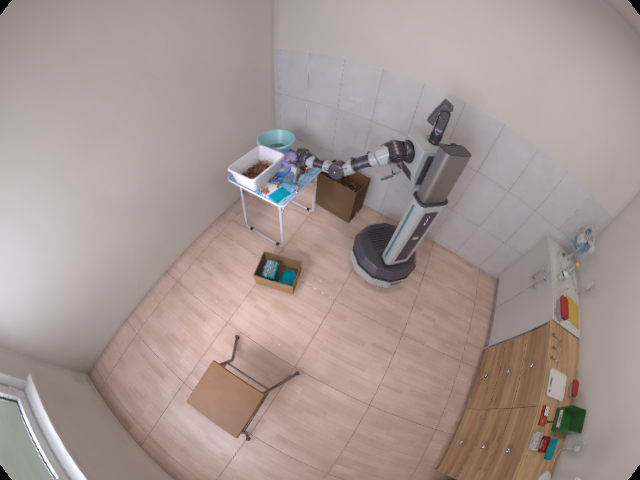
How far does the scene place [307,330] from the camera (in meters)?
1.63

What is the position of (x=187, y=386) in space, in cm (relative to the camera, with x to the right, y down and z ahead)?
(-95.8, 105.9, 128.4)

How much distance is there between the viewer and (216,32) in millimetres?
1019

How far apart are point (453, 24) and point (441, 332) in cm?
221.9

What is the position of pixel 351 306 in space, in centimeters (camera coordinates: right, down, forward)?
(24.4, 51.4, 176.1)

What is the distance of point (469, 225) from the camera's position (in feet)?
5.91

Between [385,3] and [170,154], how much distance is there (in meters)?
1.75

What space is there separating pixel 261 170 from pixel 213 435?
1946 mm

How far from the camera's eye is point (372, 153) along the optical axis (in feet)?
3.77

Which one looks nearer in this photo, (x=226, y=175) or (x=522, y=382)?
(x=522, y=382)

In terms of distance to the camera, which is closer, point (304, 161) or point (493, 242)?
point (304, 161)

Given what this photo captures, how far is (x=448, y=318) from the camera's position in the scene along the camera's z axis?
173.2 centimetres

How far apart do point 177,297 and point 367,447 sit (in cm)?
184.9

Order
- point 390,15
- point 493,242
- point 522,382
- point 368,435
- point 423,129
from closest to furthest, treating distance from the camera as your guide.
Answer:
point 522,382
point 390,15
point 368,435
point 423,129
point 493,242

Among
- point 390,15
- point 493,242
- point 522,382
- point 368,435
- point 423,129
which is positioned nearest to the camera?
point 522,382

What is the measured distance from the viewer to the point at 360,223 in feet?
7.32

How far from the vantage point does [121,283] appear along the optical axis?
1.34 meters

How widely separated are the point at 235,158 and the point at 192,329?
59.14 inches

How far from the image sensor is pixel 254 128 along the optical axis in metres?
1.96

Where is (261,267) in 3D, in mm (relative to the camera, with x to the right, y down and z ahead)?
(-468, 220, 1838)

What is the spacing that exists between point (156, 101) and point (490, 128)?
213.3cm

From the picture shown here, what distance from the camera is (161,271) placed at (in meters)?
1.73

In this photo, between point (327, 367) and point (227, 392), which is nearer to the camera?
point (227, 392)
